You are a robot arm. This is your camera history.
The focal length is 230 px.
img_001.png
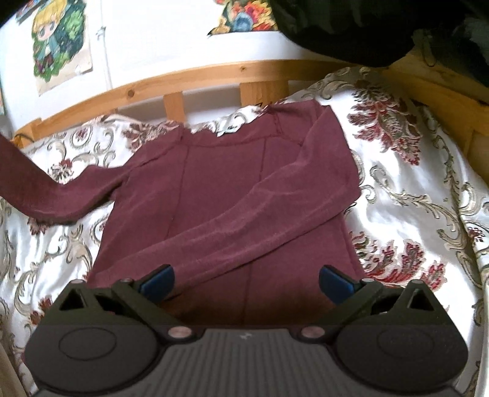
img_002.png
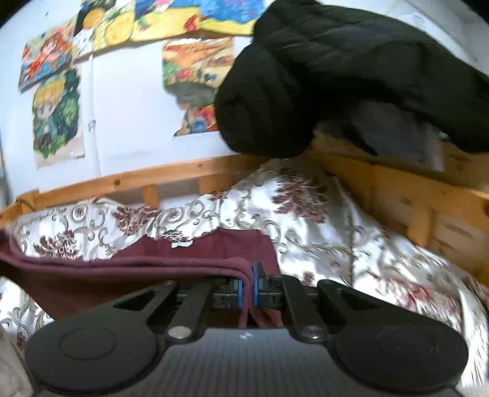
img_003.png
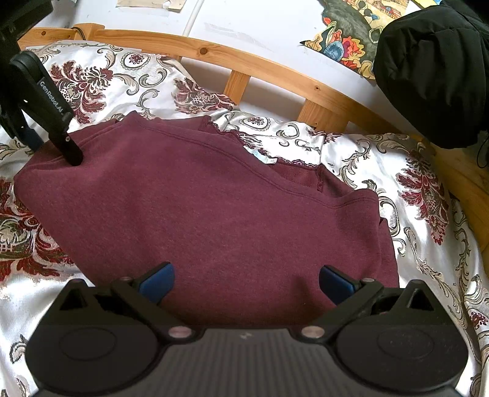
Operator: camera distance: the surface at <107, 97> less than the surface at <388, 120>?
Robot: Yes
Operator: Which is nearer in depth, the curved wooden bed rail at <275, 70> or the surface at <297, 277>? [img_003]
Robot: surface at <297, 277>
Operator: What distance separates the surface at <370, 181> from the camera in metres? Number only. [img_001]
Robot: 0.274
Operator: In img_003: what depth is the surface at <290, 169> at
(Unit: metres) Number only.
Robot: 0.307
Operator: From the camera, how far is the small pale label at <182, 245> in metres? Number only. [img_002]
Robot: 0.503
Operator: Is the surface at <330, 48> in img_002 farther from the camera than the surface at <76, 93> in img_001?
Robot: No
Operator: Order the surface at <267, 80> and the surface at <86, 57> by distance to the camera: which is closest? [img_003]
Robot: surface at <86, 57>
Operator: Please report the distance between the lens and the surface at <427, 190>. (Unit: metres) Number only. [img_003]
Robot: 0.316
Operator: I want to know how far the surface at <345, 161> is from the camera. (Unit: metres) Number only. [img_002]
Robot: 0.542
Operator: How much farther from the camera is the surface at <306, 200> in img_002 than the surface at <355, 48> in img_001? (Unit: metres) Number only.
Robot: 0.295
